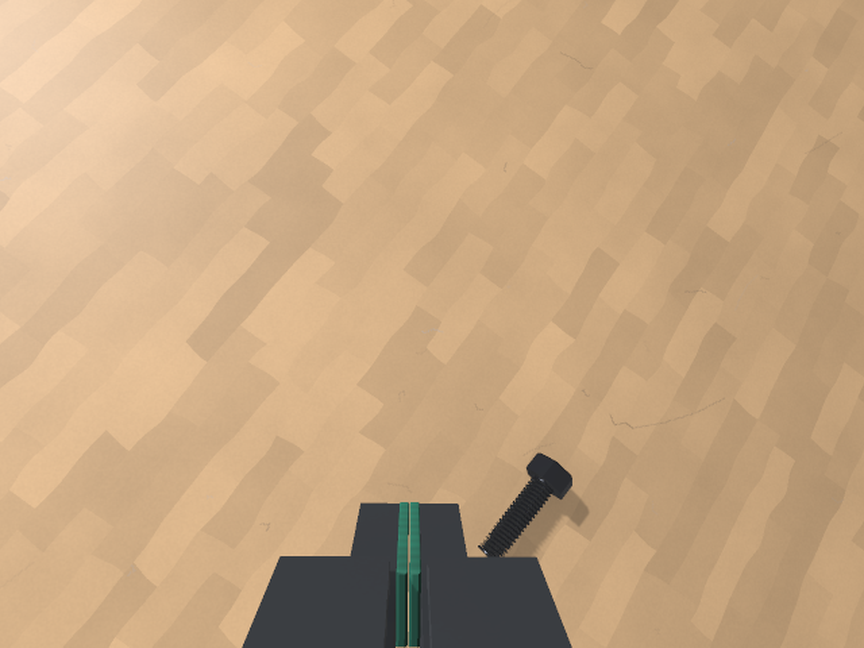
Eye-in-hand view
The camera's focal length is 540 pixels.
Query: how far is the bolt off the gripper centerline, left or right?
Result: Right: 1.4 inches.
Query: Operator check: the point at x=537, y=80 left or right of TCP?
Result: Right.
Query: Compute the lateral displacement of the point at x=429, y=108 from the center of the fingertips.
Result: Right: 0.3 inches.
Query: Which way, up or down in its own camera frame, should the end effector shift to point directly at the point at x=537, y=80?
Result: Up.
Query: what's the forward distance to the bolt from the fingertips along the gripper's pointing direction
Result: Roughly 1.3 inches.
